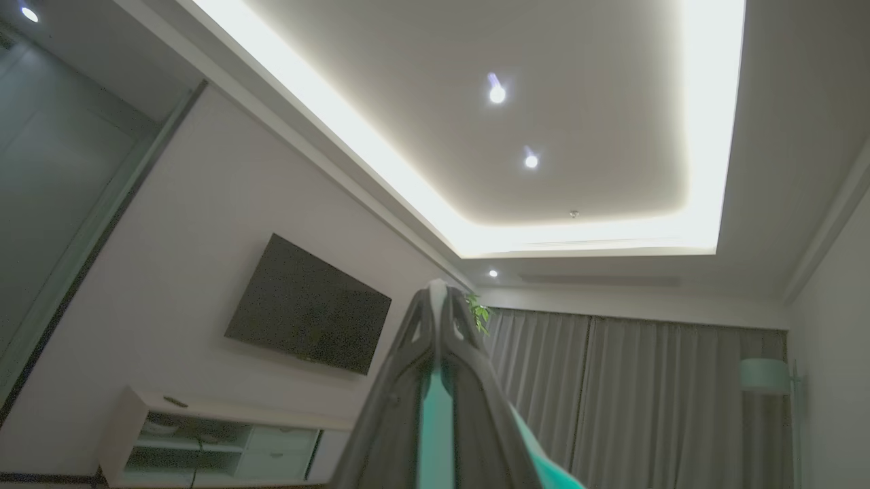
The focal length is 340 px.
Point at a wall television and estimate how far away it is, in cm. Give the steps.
Position in the image: (305, 305)
Edge pixels: (294, 356), (335, 268)
Apparent size = √((335 - 294)² + (356 - 268)²) = 97 px
Actual size ≈ 67.9 cm
Distance = focal length · actual size / apparent size = 340 · 67.9 / 97 = 238.0 cm
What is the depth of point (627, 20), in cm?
138.6
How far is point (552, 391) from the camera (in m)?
3.347
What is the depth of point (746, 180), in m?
1.788
